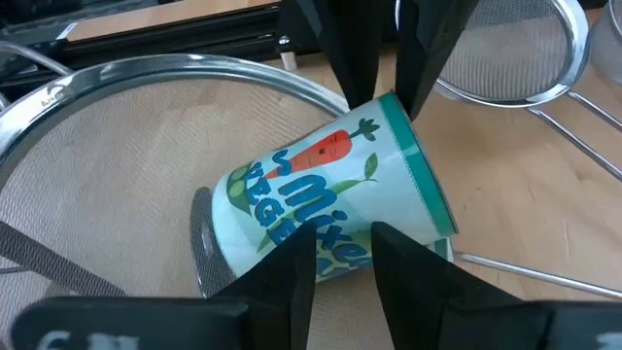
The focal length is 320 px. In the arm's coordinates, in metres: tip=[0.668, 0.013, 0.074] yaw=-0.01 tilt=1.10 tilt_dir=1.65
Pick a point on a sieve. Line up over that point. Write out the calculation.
Sieve: at (605, 33)
Where the gripper would land: (344, 240)
Offset right in the picture ≈ 0.167 m
Offset up in the picture ≈ 0.132 m
Picture right, in the arm's axes = (cos(yaw), sin(yaw)) = (cos(-0.01), sin(-0.01)) = (1.000, -0.010)
Picture up, in the arm's axes = (-sin(yaw), cos(yaw)) = (0.010, 1.000)
Move = offset right × picture right + offset up × picture up = 0.167 × (1.000, -0.010) + 0.132 × (0.010, 1.000) = (0.168, 0.130) m
Goal = tip + move = (0.668, 0.013) + (0.168, 0.130) = (0.836, 0.143) m
Distance to move = √(0.168² + 0.130²) = 0.212 m
Lined up to begin with (within 0.02 m)? 0.212 ≥ 0.02, so no
